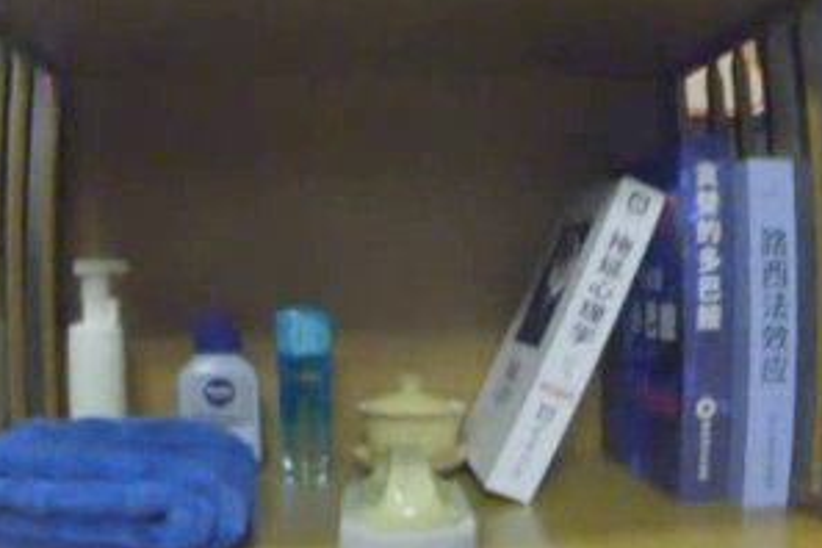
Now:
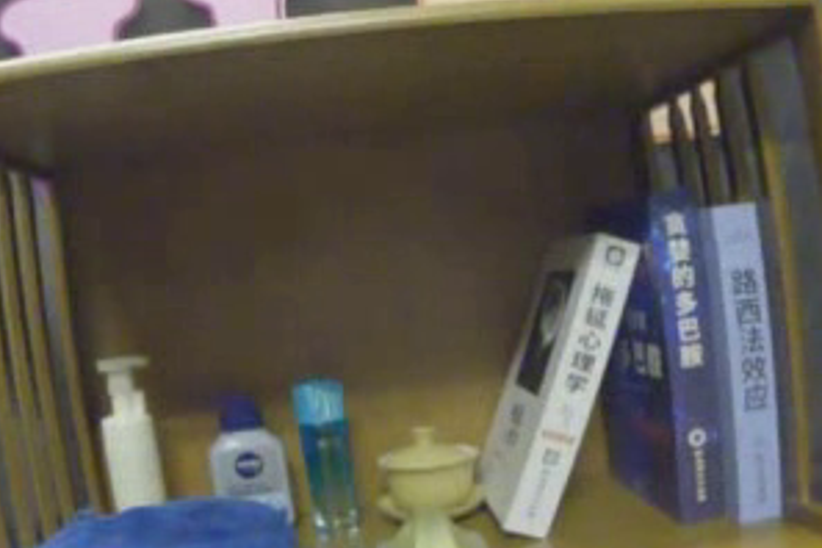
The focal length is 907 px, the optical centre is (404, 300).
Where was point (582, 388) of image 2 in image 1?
[587, 342]
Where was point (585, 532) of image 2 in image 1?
[571, 502]
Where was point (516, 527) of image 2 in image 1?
[498, 487]
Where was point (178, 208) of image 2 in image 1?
[183, 123]
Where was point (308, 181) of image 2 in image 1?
[323, 109]
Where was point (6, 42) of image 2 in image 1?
out of view
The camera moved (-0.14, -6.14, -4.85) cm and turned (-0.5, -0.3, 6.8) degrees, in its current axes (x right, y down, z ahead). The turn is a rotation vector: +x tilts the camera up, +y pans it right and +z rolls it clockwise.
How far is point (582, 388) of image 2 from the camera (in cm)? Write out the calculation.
In image 1: (587, 342)
Lens distortion: too large to triangulate
Depth by eye ≈ 63.8 cm
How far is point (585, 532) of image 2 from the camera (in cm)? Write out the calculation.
In image 1: (571, 502)
Lens distortion: too large to triangulate
Depth by eye ≈ 63.8 cm
